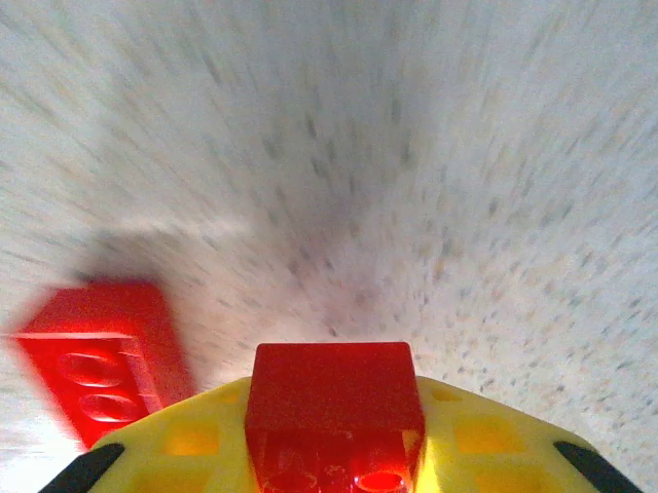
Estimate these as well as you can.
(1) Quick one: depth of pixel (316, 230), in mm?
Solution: 107 mm
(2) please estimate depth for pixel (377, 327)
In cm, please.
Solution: 12.6 cm
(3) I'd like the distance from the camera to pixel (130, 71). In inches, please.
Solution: 3.4 in
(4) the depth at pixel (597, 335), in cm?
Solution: 12.6 cm
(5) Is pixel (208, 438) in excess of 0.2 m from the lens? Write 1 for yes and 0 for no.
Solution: 0
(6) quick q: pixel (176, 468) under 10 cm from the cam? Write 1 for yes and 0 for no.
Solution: 1
